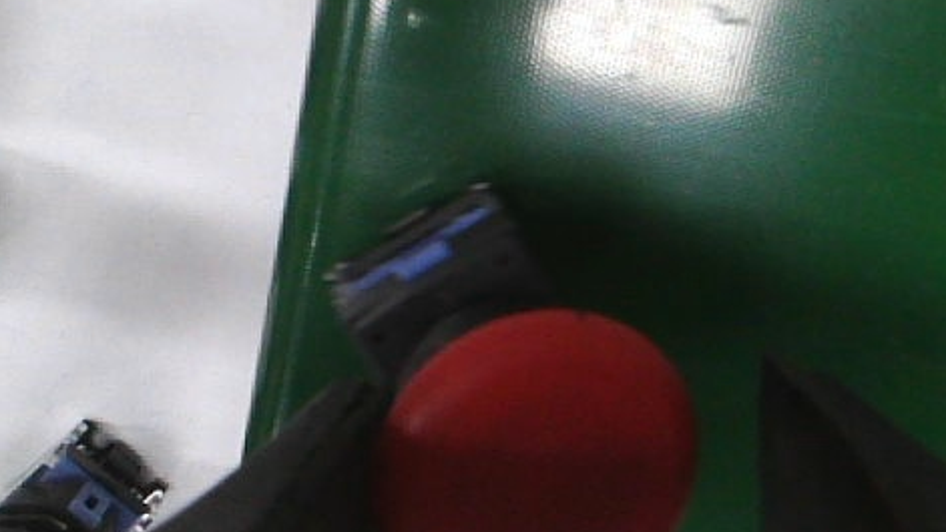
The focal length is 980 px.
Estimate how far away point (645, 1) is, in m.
0.178
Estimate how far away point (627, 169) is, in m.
0.185
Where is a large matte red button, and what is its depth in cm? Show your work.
Position in the image: (539, 448)
Edge pixels: (378, 455), (692, 481)
Size in pixels = √((692 - 378)² + (481 - 455)²) = 315 px
Actual size ≈ 3.6 cm
Depth = focal length × actual size / size in pixels = 980 × 3.6 / 315 = 11.2 cm
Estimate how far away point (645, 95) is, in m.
0.182
